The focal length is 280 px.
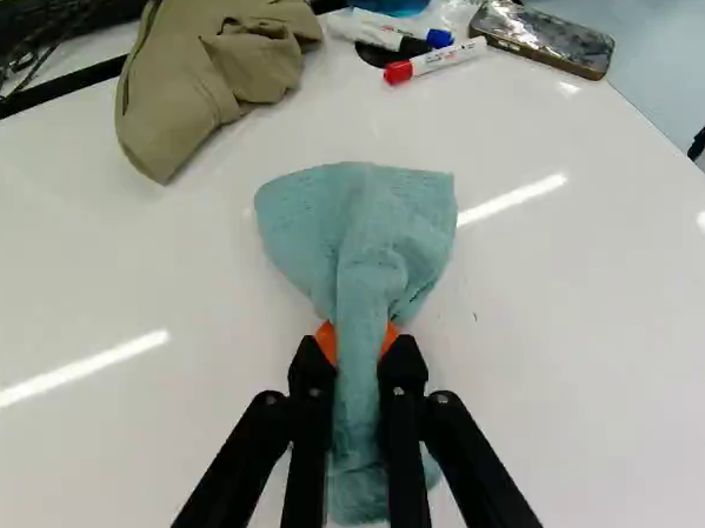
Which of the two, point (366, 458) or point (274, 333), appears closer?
point (366, 458)

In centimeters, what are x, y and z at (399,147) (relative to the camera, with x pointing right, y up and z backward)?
(4.6, 11.3, -27.8)

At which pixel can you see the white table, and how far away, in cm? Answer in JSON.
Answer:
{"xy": [97, 246], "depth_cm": 23.9}

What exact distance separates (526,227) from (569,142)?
0.115 metres

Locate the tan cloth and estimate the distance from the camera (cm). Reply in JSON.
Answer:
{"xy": [208, 71], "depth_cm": 27.3}

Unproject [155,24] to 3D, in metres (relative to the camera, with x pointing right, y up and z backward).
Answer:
(-0.229, 0.280, -0.334)

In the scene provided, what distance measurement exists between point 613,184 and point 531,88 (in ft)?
0.444

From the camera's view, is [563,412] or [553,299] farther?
[553,299]

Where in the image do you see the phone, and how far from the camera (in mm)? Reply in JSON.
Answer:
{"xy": [545, 37], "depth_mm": 328}

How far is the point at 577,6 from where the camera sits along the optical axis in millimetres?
1785

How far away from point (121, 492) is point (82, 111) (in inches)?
14.66

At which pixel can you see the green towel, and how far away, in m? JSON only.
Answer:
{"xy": [361, 227], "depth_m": 0.155}

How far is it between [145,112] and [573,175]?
39.6 cm

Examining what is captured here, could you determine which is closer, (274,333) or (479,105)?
(274,333)

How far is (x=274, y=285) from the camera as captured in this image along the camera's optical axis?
0.222m

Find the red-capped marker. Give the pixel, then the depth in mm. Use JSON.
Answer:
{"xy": [436, 59], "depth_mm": 308}

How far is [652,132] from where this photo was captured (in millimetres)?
283

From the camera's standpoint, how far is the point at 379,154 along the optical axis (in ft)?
0.902

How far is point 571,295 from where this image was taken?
21.5 centimetres

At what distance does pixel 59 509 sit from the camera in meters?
0.161

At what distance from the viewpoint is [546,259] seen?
22.8 centimetres

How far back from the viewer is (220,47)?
0.895 feet
